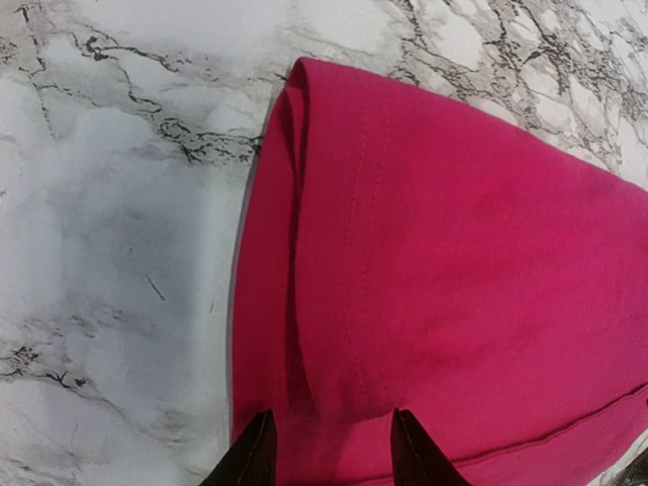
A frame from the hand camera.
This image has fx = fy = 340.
What's the straight-line gap from fingertip to the T-shirt at (439, 267)?
1: 6.0 cm
2: 12.9 cm
1
